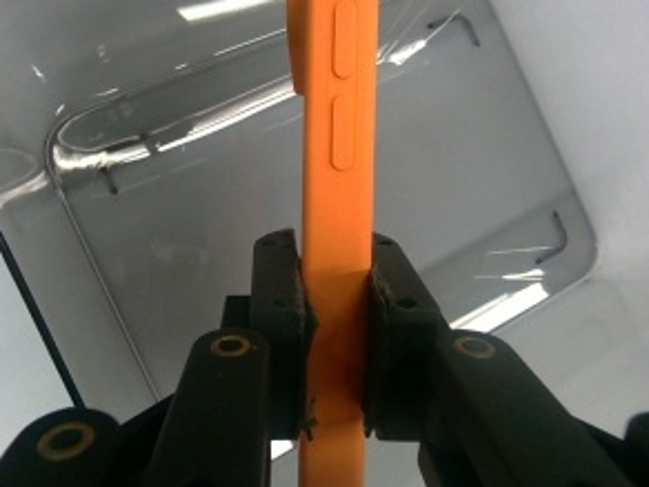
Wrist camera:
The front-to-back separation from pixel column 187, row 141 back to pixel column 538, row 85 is 5.7 centimetres.
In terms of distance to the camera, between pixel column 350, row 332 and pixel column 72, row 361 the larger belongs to pixel column 72, row 361.
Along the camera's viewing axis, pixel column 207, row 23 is 20.5 centimetres out.
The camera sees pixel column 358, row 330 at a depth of 8.8 centimetres.
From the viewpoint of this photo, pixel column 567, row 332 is 25.1 centimetres away.
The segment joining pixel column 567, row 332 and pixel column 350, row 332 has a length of 20.1 centimetres.
